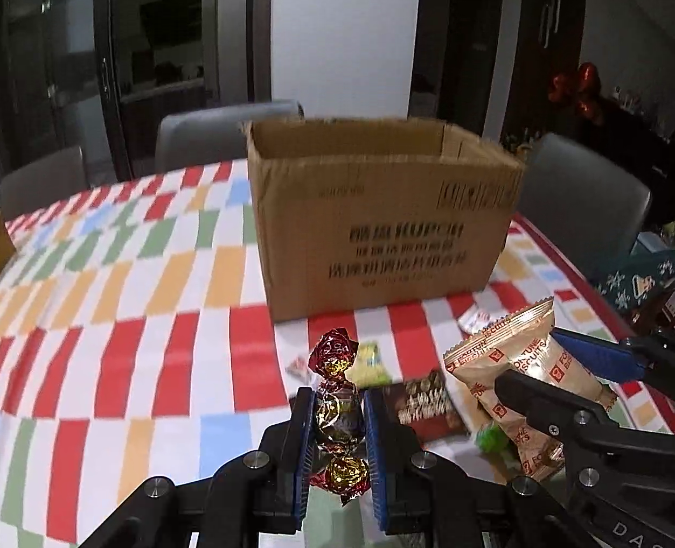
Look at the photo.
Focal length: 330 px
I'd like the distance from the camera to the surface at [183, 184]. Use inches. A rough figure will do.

around 22 inches

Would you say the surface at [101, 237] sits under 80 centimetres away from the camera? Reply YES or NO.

YES

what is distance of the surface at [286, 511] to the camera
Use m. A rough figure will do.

around 0.06 metres

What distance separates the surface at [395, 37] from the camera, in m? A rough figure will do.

around 1.13 metres

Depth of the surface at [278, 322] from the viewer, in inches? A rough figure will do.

around 12 inches

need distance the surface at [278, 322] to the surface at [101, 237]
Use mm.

around 362 millimetres

